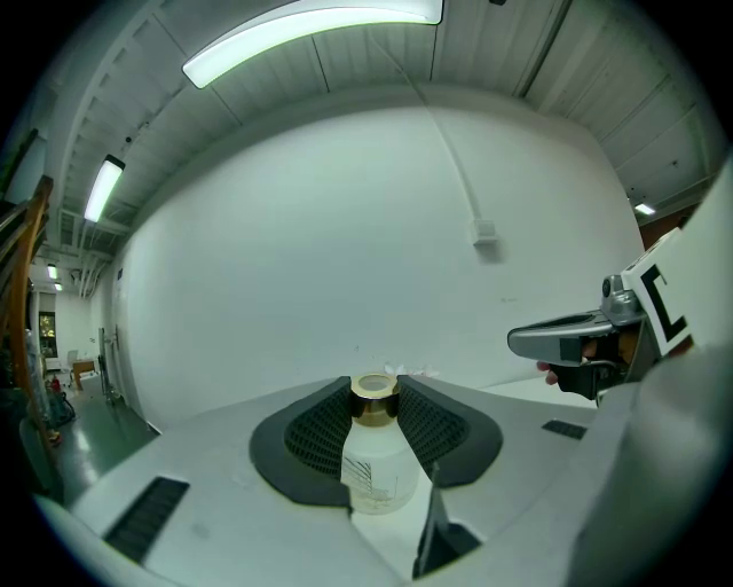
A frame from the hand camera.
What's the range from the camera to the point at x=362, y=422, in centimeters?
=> About 8.8 centimeters.
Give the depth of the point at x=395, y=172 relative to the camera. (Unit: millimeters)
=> About 629 millimeters.
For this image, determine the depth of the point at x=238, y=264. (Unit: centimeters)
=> About 66.3 centimeters.
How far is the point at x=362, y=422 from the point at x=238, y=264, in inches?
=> About 33.3 inches.
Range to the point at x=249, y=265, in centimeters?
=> About 65.6 centimeters.
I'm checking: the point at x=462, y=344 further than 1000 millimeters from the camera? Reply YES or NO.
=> NO.
